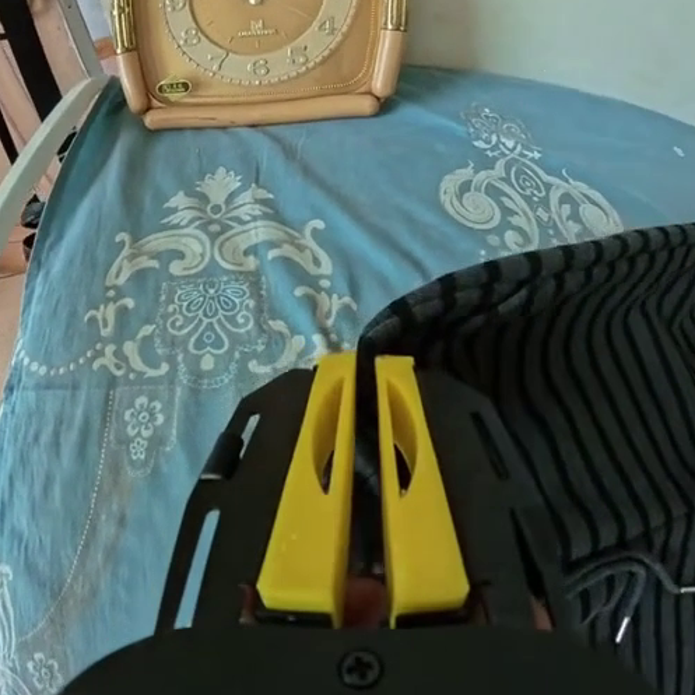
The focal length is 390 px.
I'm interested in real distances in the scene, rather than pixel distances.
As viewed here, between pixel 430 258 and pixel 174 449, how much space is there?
0.960ft

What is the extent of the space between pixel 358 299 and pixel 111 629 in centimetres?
35.3

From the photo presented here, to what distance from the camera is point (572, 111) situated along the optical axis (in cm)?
51.6

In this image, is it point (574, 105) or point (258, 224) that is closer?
point (258, 224)

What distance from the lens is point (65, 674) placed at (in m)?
0.200

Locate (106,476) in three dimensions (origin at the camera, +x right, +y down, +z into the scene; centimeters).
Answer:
(-20.1, 10.3, 28.1)

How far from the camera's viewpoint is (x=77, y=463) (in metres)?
0.284

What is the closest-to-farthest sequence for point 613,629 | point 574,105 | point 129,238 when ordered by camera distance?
point 613,629
point 129,238
point 574,105

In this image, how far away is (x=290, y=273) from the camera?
37.0 cm

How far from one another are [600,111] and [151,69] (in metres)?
0.702

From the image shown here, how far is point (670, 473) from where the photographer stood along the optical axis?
0.265 m

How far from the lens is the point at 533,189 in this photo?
1.411ft

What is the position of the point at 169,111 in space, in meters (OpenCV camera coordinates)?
(-0.242, -0.324, 0.455)

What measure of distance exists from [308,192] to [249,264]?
0.113 m

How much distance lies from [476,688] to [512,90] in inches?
28.41

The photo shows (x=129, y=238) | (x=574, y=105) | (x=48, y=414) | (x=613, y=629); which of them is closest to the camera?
(x=613, y=629)

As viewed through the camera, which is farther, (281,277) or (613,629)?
(281,277)

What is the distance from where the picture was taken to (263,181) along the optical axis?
428 millimetres

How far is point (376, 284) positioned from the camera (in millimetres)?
366

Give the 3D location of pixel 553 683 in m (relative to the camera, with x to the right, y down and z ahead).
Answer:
(0.030, 0.048, 0.039)

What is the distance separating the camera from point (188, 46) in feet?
1.375

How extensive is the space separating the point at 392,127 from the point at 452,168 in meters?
0.103

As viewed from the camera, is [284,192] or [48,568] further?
[284,192]
